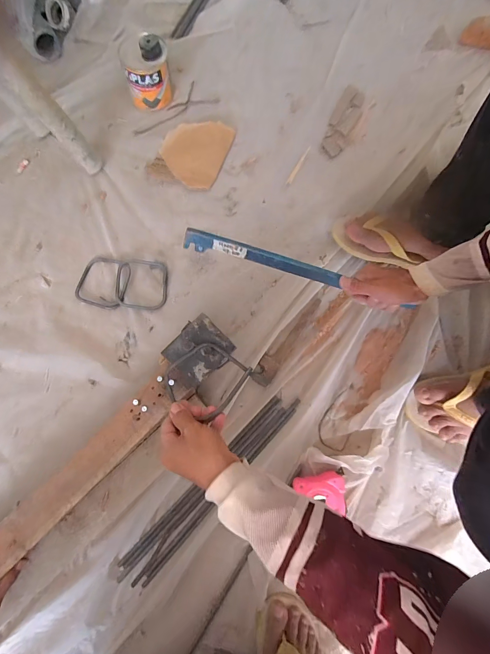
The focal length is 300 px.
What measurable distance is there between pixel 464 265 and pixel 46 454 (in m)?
0.71

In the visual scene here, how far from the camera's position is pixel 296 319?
1.959ft

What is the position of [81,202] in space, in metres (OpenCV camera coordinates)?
(-0.341, -0.260, 0.606)

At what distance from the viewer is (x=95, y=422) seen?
1.742 ft

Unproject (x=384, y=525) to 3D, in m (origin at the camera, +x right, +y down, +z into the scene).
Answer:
(0.238, 0.338, 0.545)

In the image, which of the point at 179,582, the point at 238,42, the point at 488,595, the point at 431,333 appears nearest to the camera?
the point at 488,595

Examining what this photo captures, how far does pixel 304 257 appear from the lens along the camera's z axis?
0.61 metres

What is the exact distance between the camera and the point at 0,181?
1.996 ft

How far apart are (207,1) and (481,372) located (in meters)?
1.02

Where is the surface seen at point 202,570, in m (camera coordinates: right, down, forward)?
(-0.072, 0.404, 0.516)

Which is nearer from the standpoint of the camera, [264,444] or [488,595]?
[488,595]

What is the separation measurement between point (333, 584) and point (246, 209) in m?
0.59

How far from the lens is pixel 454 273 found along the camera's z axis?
0.42 metres

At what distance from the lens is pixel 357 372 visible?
59.8 centimetres

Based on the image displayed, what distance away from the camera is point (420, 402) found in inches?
22.61

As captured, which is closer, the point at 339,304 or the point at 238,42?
the point at 339,304

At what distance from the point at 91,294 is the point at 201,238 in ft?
0.93

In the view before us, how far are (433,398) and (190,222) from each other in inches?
22.11

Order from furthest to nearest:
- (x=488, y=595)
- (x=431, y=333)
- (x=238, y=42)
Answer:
(x=238, y=42), (x=431, y=333), (x=488, y=595)

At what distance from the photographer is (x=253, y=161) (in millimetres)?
656

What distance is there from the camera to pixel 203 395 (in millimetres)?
540

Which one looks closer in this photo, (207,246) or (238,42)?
(207,246)

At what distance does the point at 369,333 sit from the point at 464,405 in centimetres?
19.6
